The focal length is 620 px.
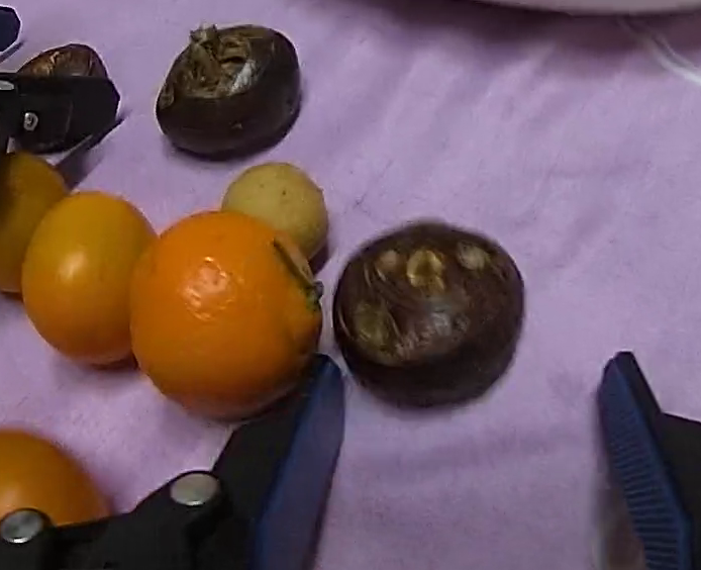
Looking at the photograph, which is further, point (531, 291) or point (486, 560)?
point (531, 291)

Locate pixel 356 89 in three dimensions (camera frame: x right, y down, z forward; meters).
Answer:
(0.001, -0.060, 0.185)

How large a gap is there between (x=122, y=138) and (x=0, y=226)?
0.061 meters

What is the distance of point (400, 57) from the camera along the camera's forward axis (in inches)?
7.51

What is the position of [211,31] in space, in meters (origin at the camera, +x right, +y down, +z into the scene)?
(-0.043, -0.071, 0.167)

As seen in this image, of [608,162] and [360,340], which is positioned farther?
[608,162]

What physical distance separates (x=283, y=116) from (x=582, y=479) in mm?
122

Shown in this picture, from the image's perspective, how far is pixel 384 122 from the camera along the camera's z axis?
0.175 metres

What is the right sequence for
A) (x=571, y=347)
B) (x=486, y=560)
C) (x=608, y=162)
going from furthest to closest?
(x=608, y=162)
(x=571, y=347)
(x=486, y=560)

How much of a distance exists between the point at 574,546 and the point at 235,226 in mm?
89

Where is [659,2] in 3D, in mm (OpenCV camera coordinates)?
(94, -88, 161)

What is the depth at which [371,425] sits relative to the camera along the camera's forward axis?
0.420 feet

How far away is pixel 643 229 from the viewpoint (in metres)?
0.143

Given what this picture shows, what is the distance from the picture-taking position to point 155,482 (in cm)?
12.7

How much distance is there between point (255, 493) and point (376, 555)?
0.039 m

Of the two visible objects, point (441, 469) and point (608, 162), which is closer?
point (441, 469)

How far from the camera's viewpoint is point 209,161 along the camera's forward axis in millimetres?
178

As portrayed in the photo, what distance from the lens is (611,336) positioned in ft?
0.426

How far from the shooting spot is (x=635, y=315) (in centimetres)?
13.2

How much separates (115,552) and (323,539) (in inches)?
1.93

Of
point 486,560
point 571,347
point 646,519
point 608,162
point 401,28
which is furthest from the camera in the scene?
point 401,28

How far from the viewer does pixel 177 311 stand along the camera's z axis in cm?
11.1

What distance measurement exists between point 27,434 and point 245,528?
0.062 m
